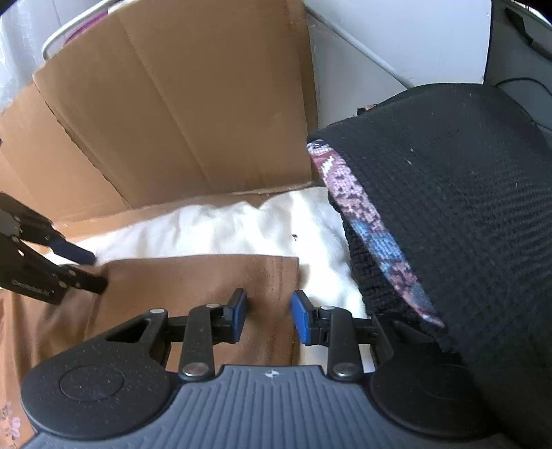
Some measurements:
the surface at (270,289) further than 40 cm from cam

no

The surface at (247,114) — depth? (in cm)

18.9

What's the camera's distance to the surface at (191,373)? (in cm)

5.4

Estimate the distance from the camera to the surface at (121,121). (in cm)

17.0

